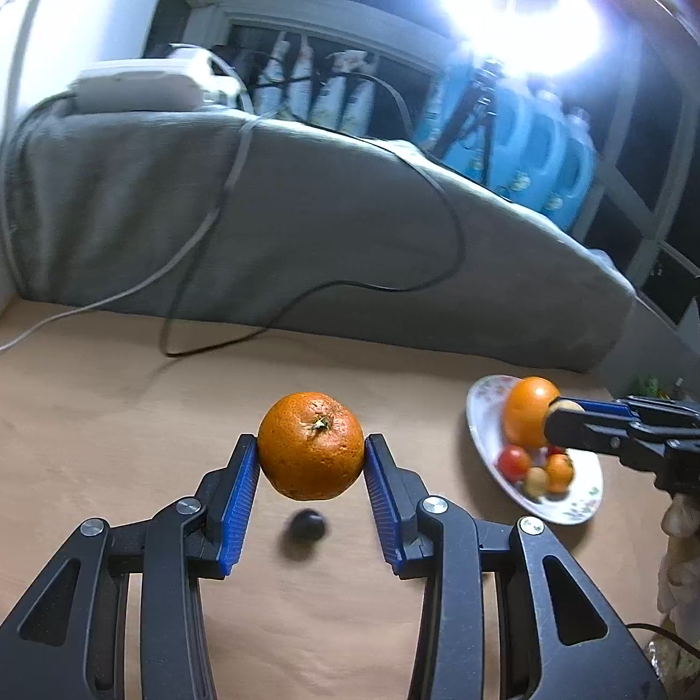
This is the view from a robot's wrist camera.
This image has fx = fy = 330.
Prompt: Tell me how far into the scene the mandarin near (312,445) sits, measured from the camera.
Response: 103 mm

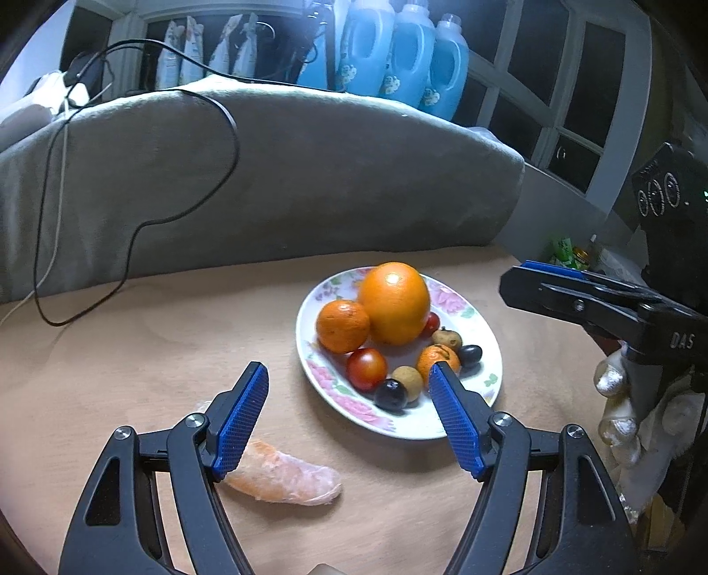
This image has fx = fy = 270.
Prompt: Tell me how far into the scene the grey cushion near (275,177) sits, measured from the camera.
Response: 238 mm

